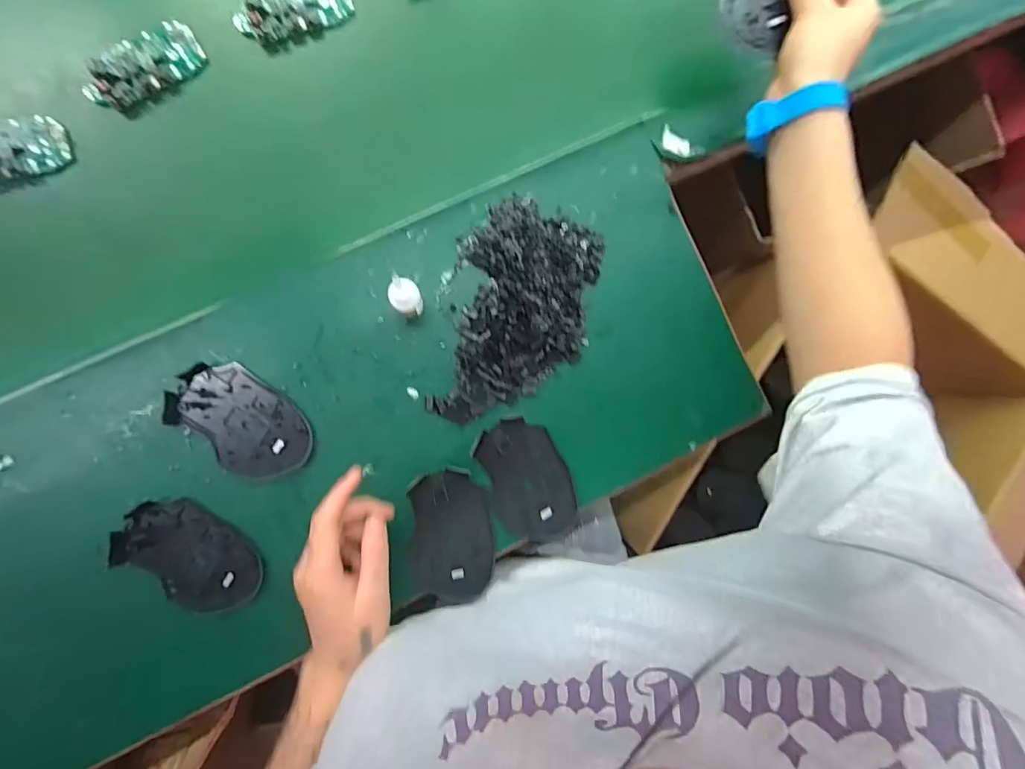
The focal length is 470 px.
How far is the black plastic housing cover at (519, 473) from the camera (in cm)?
42.1
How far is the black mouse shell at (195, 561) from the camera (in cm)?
38.8
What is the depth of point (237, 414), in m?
0.39
